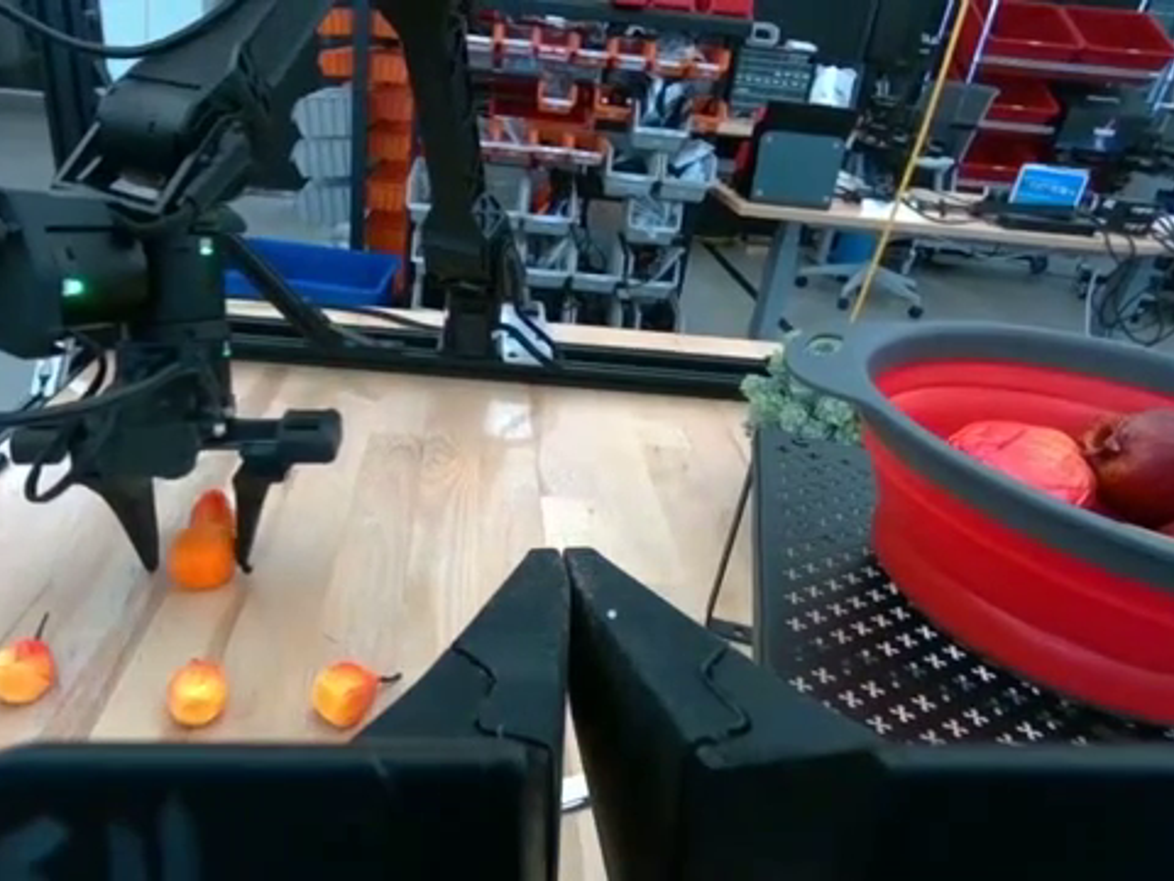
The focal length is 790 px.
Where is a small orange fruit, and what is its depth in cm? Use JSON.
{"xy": [199, 686], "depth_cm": 38.5}
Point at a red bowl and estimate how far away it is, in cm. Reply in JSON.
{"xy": [1079, 598], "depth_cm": 22.7}
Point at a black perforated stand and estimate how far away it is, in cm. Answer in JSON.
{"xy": [857, 649], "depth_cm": 27.7}
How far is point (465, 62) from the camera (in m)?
0.61
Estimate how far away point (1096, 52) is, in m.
3.47
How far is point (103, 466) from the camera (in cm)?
39.3
